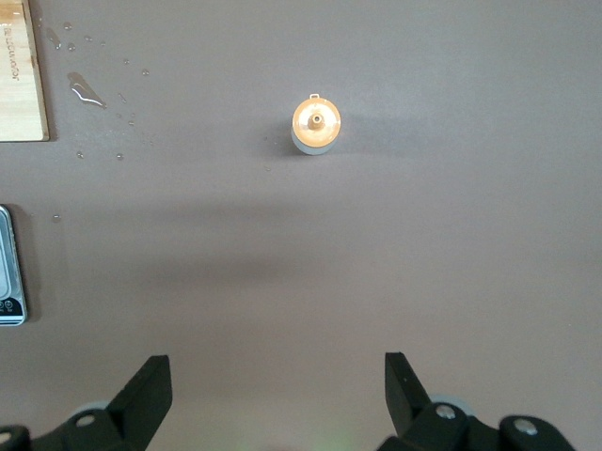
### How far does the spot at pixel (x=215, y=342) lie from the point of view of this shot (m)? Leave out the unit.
0.619

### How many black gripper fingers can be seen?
Two

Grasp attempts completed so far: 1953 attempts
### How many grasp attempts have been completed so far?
So far, 1953 grasp attempts have been completed.

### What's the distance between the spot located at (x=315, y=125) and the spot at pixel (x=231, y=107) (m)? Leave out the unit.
0.212

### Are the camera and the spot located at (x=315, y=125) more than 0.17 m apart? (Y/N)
Y

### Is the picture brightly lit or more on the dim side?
A bit dim

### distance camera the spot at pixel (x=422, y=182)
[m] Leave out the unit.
0.559

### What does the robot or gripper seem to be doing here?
Possibly reaching for something on the surface

